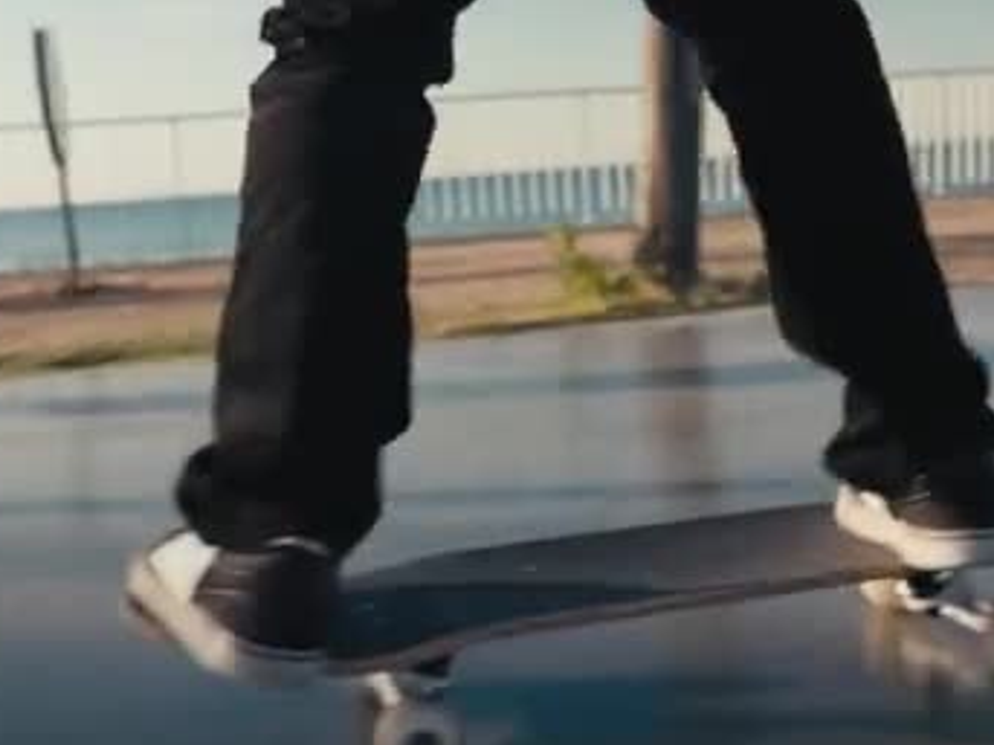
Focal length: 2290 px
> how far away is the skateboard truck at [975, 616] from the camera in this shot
It's 152.0 centimetres away.
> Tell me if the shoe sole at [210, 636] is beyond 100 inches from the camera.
no
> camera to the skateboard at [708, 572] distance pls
I'd say 152.1 centimetres.
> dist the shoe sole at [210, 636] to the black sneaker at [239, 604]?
That's roughly 2.6 centimetres.
